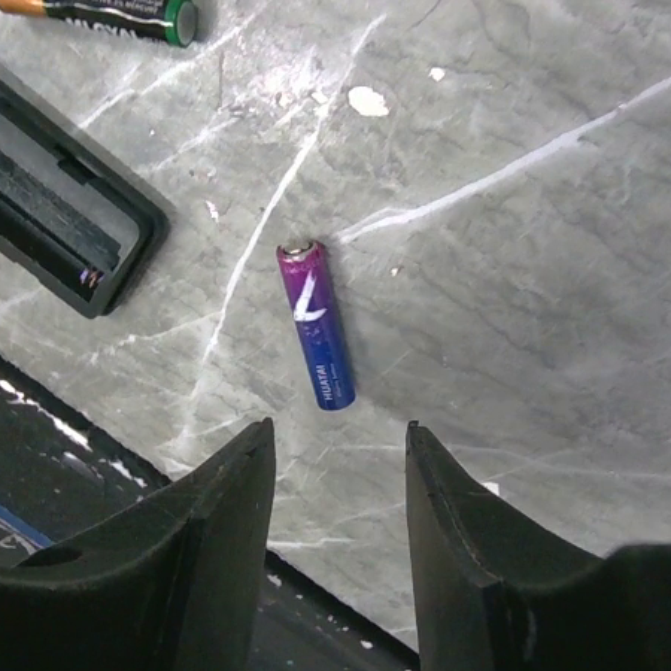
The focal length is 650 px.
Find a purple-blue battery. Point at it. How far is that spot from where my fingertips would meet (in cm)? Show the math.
Where the fingertips would meet: pixel (337, 436), depth ≈ 14.9 cm
Purple-blue battery: pixel (304, 267), depth ≈ 14.8 cm
Forward = object depth − fingertip depth = 14.8 − 14.9 = -0.1 cm
Right of the fingertips ≈ -0.7 cm
Down from the fingertips ≈ -3.9 cm
Distance = √(forward² + right² + down²) = √((-0.1)² + (-0.7)² + (-3.9)²) = 4.0 cm
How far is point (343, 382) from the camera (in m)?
0.17
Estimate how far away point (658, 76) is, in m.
0.12
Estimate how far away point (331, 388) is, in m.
0.16
